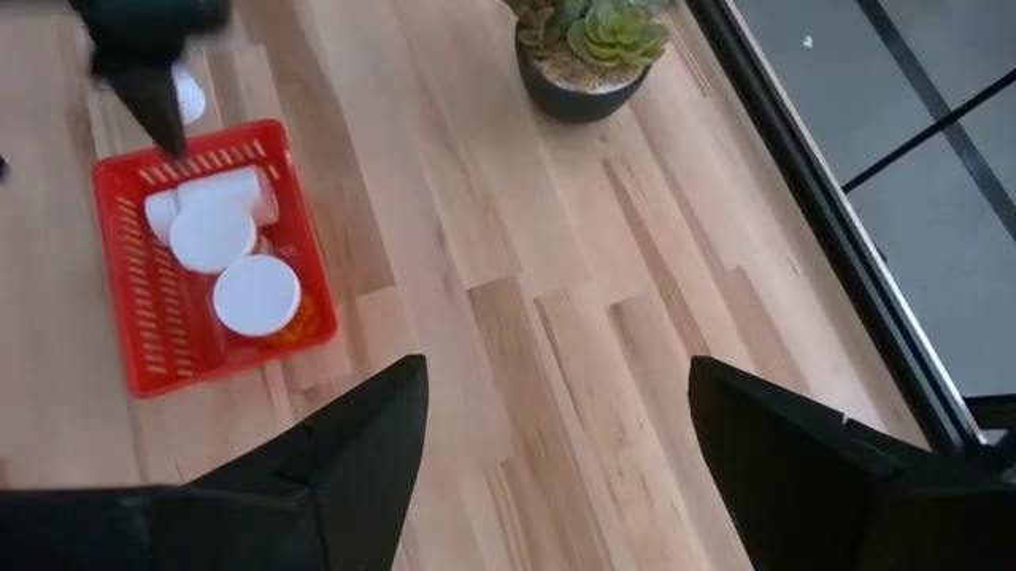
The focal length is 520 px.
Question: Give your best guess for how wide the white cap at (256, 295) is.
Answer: 46 mm

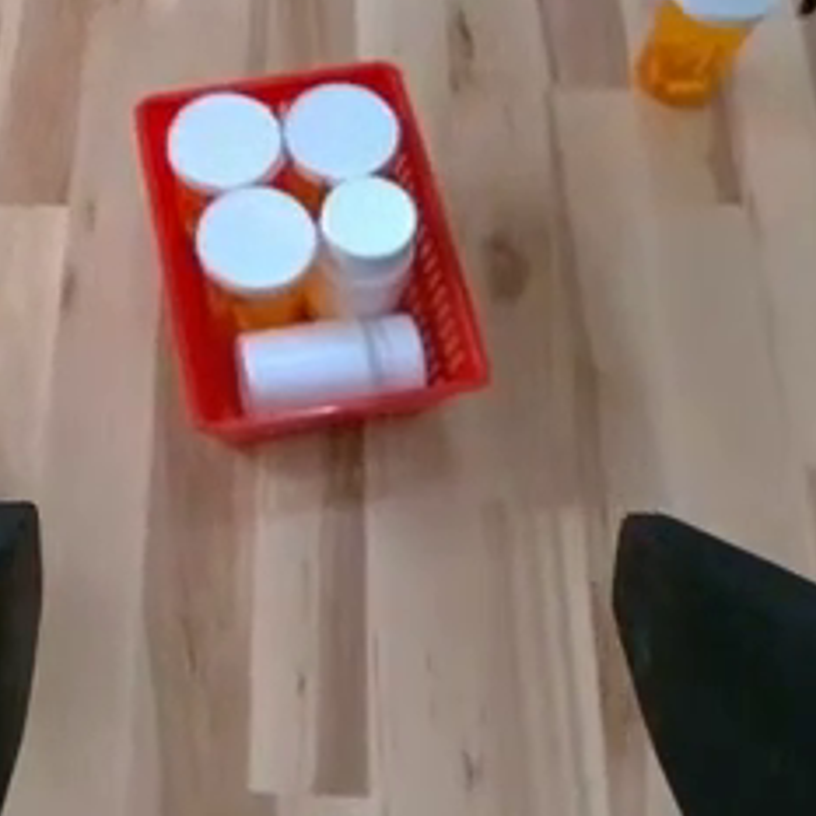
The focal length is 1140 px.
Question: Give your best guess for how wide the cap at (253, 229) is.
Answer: 45 mm

